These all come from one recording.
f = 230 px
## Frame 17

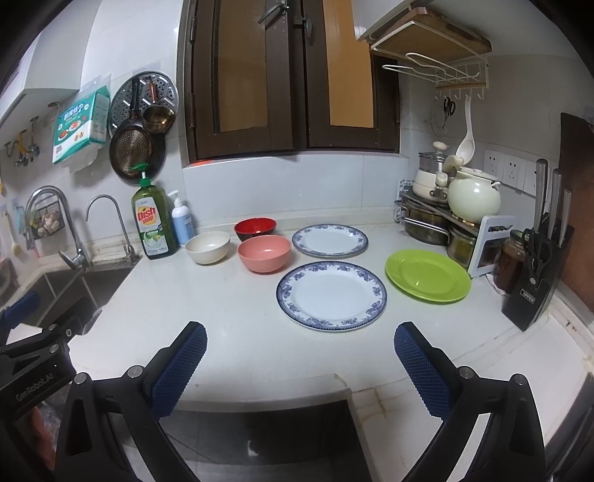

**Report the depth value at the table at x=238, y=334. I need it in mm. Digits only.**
359

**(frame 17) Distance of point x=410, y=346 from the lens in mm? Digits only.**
88

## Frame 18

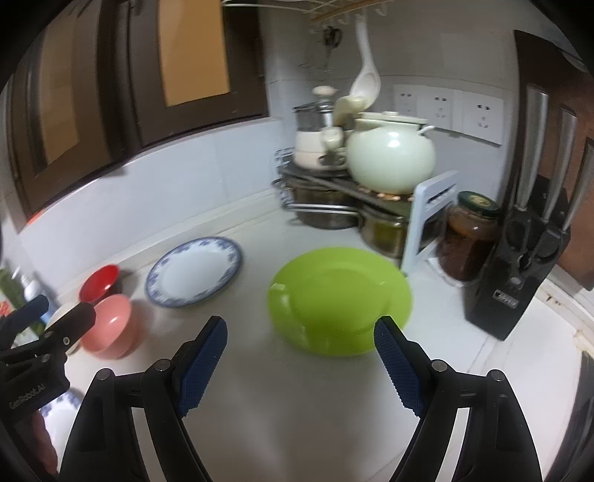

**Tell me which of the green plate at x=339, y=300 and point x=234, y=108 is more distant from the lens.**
point x=234, y=108

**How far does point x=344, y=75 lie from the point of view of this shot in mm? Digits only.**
364

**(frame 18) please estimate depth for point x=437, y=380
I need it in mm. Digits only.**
61

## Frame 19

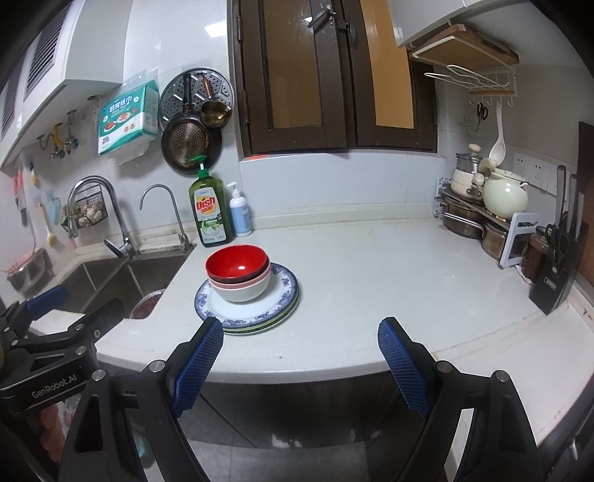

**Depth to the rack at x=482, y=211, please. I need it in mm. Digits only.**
499

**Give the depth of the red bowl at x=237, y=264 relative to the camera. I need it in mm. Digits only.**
460

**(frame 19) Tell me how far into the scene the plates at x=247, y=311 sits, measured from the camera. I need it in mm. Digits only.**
411

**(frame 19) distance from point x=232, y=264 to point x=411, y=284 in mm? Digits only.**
385

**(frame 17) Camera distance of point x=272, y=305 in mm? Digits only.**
423

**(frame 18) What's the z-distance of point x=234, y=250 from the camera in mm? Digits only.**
455

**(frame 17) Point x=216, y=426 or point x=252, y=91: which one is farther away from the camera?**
point x=252, y=91

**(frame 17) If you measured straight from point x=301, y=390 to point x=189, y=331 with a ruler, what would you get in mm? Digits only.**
233

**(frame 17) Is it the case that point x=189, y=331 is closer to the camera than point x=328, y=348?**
yes

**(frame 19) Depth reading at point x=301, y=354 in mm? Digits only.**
335

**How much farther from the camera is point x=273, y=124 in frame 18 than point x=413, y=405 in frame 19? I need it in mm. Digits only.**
433

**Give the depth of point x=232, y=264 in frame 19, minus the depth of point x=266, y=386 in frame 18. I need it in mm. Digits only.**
218

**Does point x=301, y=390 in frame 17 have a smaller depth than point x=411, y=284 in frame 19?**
yes

